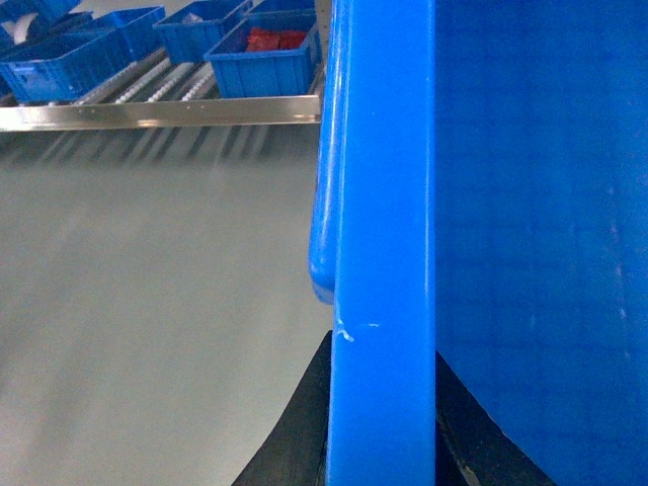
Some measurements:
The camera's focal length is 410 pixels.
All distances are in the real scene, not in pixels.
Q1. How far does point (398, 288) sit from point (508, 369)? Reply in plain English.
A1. Best guess: 17.0 centimeters.

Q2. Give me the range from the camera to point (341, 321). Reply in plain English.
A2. I'd estimate 6.4 centimeters.

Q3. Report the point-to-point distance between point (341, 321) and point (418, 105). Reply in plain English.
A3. Close to 4.0 centimeters.

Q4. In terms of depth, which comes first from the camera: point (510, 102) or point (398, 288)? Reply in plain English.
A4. That would be point (398, 288).

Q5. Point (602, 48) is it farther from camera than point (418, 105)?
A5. yes

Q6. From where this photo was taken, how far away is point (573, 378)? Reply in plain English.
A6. Roughly 20.1 centimeters.

